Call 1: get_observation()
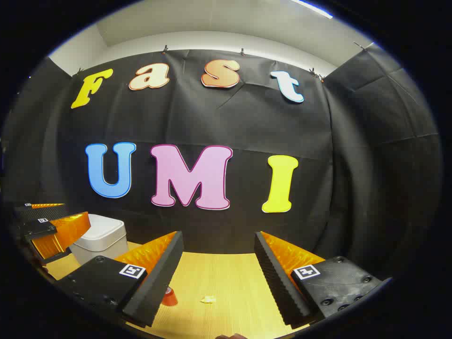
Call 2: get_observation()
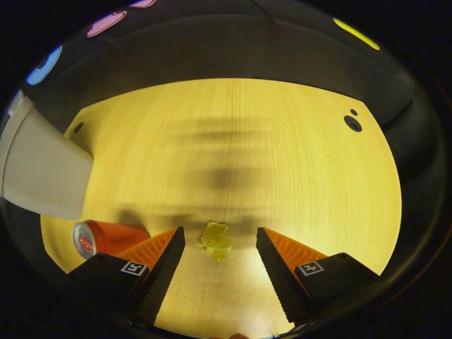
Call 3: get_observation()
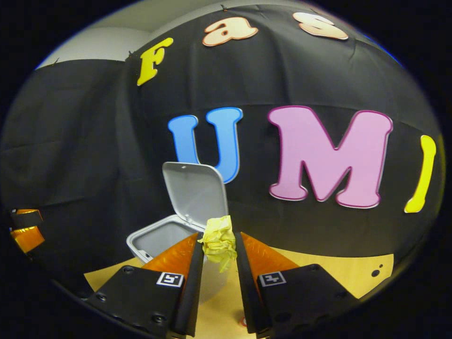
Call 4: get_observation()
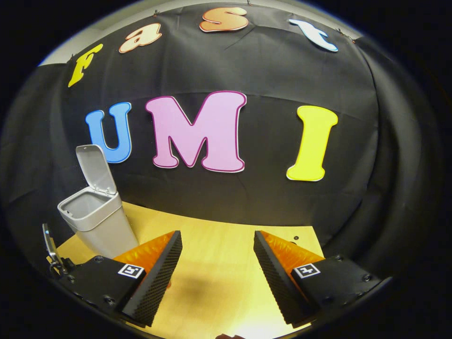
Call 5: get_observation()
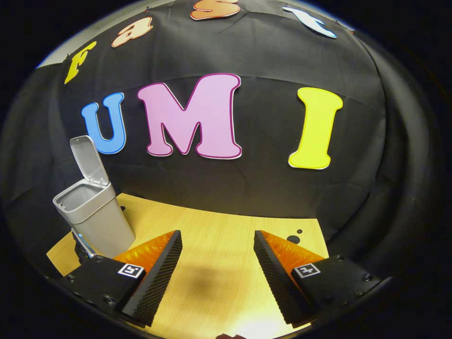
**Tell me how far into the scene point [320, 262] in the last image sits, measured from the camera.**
Around 2.6 inches.

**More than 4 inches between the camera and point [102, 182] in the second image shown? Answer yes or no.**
Yes.

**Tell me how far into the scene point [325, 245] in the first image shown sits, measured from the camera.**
Around 29.6 inches.

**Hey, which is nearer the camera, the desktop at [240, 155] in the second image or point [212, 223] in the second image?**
Point [212, 223] in the second image.

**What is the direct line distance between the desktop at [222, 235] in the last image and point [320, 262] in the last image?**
Around 22.4 inches.

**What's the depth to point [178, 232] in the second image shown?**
Around 5.4 inches.

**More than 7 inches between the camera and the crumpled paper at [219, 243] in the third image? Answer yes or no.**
No.

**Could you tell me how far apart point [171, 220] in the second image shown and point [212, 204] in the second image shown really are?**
Around 2.8 inches.

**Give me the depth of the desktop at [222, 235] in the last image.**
Around 22.7 inches.

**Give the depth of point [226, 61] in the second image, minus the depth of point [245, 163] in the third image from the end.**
-10.6 inches.

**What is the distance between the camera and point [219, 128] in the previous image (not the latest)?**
Around 21.3 inches.

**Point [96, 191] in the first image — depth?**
Around 21.9 inches.

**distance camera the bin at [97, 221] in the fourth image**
Around 12.5 inches.

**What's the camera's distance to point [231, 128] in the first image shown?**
Around 27.9 inches.

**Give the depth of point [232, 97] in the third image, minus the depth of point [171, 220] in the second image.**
11.3 inches.

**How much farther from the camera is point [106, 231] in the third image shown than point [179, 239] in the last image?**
19.3 inches.

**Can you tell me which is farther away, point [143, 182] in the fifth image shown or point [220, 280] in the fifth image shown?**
Point [143, 182] in the fifth image shown.

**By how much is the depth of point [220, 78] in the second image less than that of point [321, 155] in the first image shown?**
16.4 inches.

